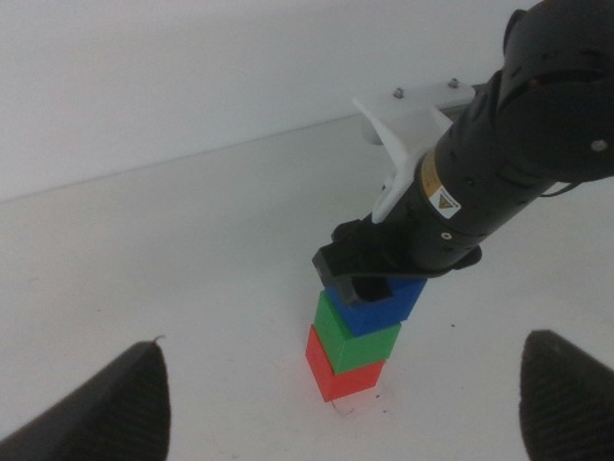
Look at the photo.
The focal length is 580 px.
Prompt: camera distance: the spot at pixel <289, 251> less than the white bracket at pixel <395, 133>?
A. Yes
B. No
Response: B

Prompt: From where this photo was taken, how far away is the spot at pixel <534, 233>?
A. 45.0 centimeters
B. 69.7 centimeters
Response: B

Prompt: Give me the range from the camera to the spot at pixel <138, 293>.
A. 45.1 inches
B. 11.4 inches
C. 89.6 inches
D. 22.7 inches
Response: D

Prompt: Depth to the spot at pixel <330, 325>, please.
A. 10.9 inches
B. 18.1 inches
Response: B

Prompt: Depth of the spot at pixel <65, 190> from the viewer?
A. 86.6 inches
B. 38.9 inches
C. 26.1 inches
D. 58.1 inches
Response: C

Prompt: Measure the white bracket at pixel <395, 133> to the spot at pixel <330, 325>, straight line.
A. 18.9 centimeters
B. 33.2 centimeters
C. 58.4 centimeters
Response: A

